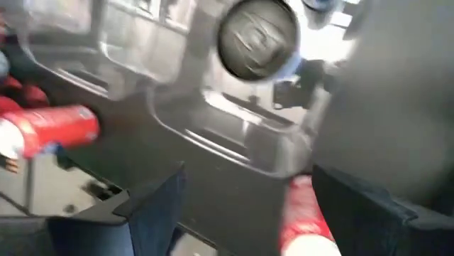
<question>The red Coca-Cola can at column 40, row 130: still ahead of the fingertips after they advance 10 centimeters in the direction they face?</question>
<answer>Yes.</answer>
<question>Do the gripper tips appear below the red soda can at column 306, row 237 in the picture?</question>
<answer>No.</answer>
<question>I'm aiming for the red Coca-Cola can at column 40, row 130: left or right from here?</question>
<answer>left</answer>
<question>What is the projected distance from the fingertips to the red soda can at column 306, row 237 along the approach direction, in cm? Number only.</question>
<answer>6.2</answer>
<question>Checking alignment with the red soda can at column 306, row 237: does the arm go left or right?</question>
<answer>right</answer>
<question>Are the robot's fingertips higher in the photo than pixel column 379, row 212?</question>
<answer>Yes.</answer>
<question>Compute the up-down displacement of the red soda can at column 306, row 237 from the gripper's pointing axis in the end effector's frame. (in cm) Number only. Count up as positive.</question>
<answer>-10.7</answer>
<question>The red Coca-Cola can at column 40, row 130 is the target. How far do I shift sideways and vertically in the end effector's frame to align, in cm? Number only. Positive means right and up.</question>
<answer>-27.5, -5.8</answer>
